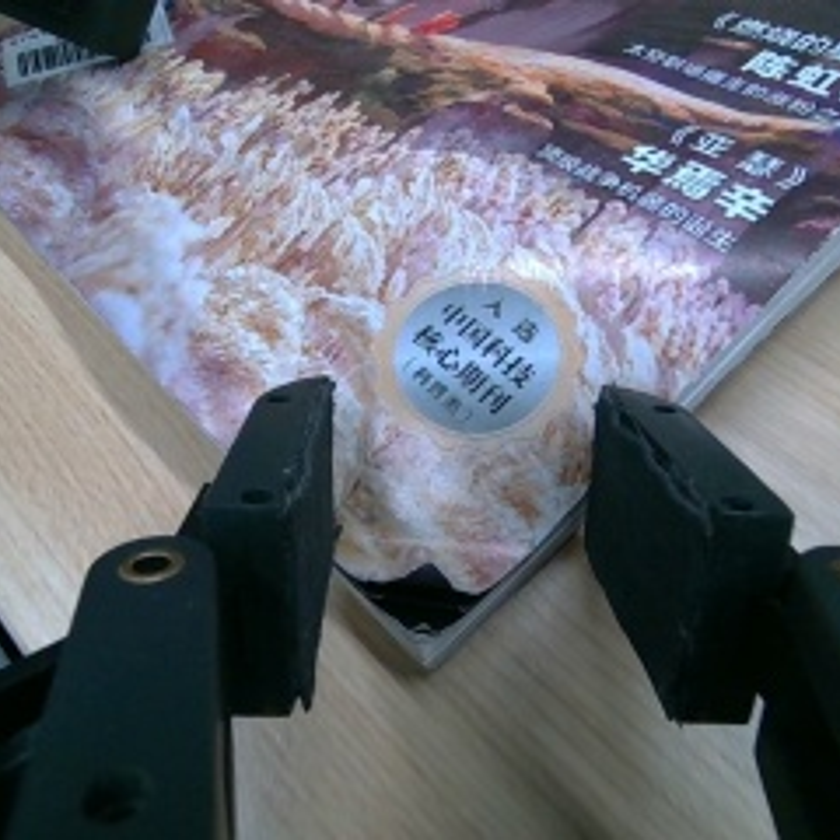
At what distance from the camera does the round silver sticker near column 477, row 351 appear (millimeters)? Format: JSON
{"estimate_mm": 104}
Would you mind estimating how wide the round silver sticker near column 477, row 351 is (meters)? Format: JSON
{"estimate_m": 0.022}
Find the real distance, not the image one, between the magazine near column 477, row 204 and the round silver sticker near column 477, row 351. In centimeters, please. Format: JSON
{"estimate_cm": 3.0}
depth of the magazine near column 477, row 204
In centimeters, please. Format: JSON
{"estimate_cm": 12.1}
